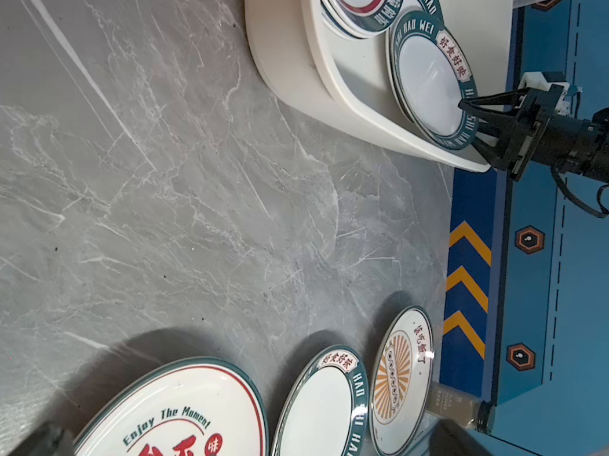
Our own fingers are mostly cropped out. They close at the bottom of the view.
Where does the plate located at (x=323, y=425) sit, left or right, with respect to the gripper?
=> Hmm, right.
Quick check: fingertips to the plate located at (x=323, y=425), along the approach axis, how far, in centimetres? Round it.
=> Approximately 24 cm.
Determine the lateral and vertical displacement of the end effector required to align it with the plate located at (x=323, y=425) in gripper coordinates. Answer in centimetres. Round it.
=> It's 9 cm right and 30 cm down.
